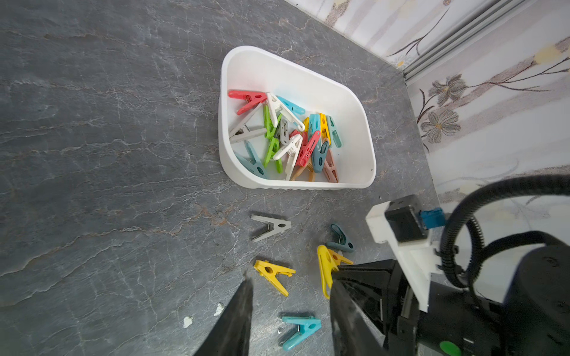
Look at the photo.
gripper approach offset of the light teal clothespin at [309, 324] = 80mm.
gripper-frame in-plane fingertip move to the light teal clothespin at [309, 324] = 25mm right, 178mm down.
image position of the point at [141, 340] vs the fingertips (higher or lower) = Lower.
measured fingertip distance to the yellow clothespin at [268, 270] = 163mm.
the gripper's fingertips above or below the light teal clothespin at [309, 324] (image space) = Above.
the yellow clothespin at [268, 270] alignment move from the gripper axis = 26mm left, 120mm down.
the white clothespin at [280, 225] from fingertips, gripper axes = 12mm left, 87mm down, 146mm forward.
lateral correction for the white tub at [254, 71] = Left.
